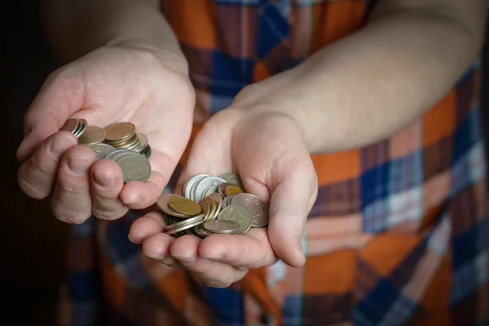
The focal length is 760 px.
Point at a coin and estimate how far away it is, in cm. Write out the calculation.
Position in the image: (184, 222)
Endpoints: (165, 229), (203, 216)
Size in pixels = √((203 - 165)² + (229 - 216)²) = 40 px
Actual size ≈ 2.4 cm
Depth = focal length × actual size / size in pixels = 760 × 2.4 / 40 = 45.6 cm
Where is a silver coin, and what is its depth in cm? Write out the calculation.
Position in the image: (253, 208)
Endpoints: (237, 194), (267, 222)
Size in pixels = √((267 - 237)² + (222 - 194)²) = 41 px
Actual size ≈ 2.6 cm
Depth = focal length × actual size / size in pixels = 760 × 2.6 / 41 = 48.2 cm
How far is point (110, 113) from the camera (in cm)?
52.3
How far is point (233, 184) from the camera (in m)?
0.507
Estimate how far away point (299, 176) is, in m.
0.455
